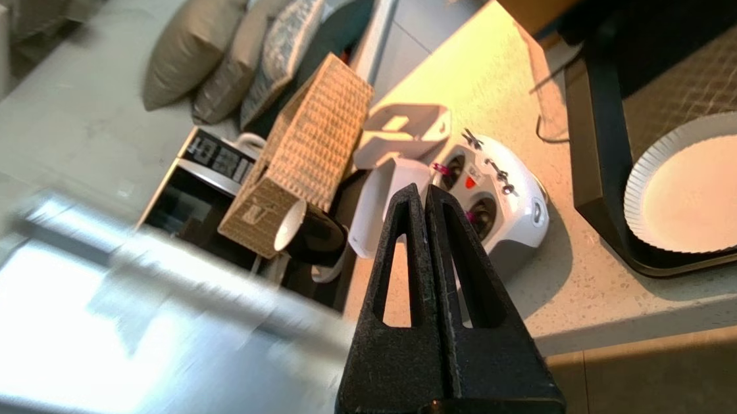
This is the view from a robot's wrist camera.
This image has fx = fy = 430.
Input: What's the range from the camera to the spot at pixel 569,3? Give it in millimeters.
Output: 502
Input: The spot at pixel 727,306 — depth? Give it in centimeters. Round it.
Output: 24
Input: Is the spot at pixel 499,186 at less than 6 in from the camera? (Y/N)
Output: N
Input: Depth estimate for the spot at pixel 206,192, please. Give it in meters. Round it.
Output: 1.03
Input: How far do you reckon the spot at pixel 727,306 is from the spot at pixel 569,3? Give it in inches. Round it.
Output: 16
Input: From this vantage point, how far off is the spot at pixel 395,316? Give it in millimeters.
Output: 519
